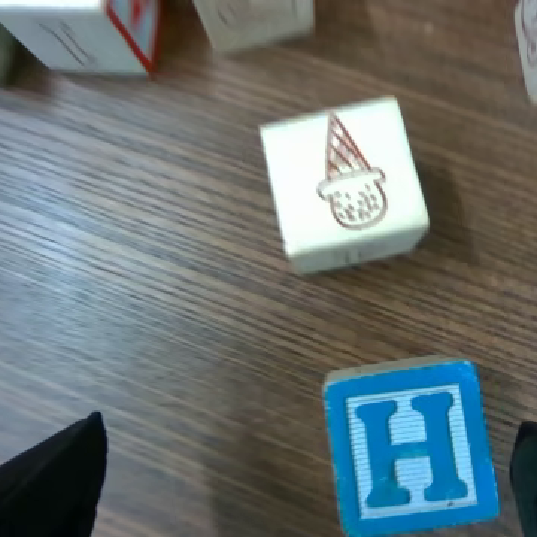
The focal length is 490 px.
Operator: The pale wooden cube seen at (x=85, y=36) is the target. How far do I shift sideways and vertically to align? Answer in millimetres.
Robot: Translate 59 mm to the left and 74 mm up.
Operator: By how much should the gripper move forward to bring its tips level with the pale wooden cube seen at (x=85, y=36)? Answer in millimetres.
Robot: Roughly 68 mm.
